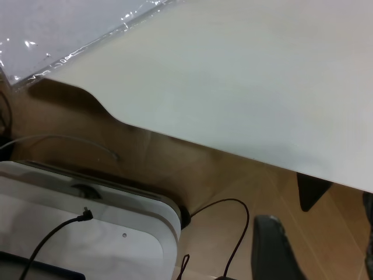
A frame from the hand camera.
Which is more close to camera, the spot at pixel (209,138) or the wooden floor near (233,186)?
spot at pixel (209,138)
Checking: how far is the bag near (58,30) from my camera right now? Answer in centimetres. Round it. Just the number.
41
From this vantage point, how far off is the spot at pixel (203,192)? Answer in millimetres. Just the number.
1257
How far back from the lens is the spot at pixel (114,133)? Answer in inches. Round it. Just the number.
50
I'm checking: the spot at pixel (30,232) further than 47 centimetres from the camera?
Yes.
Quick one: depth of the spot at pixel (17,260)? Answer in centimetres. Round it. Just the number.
66
